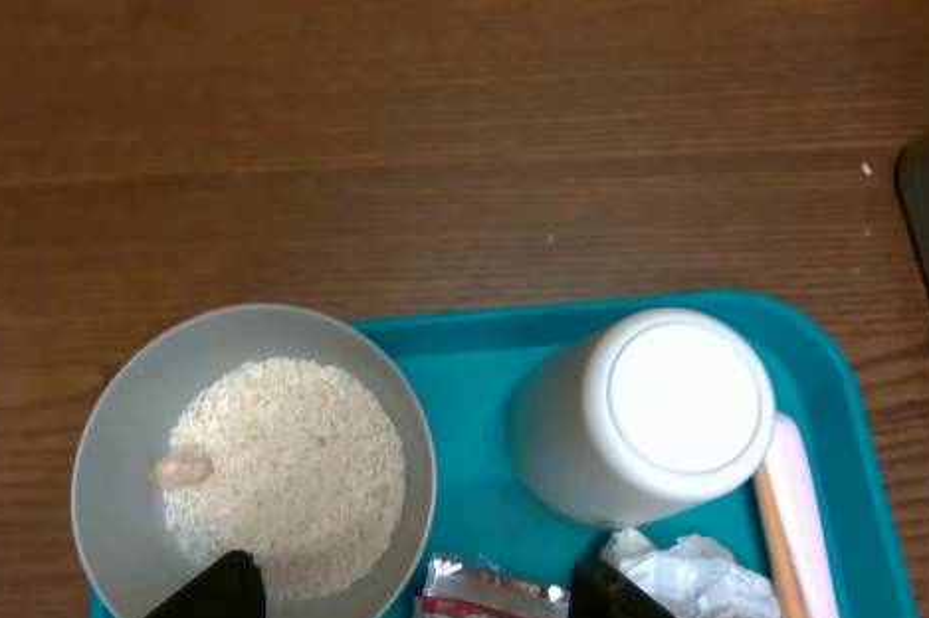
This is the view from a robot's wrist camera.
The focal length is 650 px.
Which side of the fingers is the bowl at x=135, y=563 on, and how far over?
Just about 9.9 centimetres to the left.
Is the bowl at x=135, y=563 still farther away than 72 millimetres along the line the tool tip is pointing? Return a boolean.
true
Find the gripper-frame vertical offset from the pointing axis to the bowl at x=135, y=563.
Move the gripper 9.2 centimetres down.
